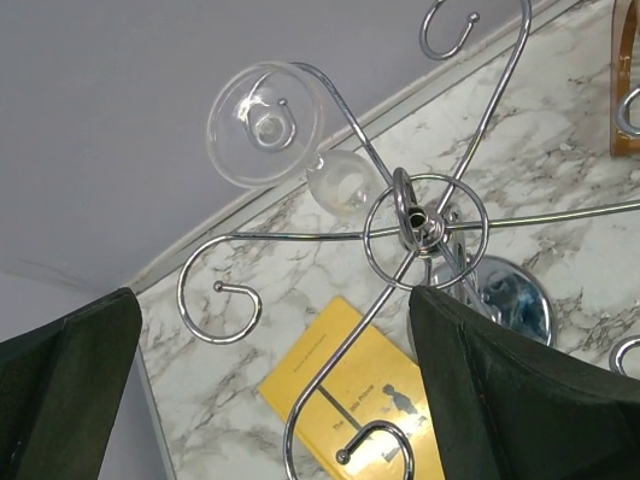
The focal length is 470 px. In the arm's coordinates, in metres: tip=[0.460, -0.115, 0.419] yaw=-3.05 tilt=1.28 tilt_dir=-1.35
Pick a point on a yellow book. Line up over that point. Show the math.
Yellow book: pixel (374, 385)
Where the gripper would land: (443, 386)
Gap right in the picture ≈ -0.070 m
Gap up in the picture ≈ 0.002 m
Picture right, in the arm's axes = (cos(yaw), sin(yaw)) = (cos(-3.05), sin(-3.05)) = (-0.996, -0.091)
Picture up, in the arm's axes = (-sin(yaw), cos(yaw)) = (0.091, -0.996)
Move = gap right × picture right + gap up × picture up = -0.070 × (-0.996, -0.091) + 0.002 × (0.091, -0.996) = (0.070, 0.004) m
New position = tip + move = (0.460, -0.115) + (0.070, 0.004) = (0.530, -0.111) m
Distance to move = √(0.070² + 0.004²) = 0.070 m
Lined up before the move (within 0.02 m)? 0.070 ≥ 0.02, so no
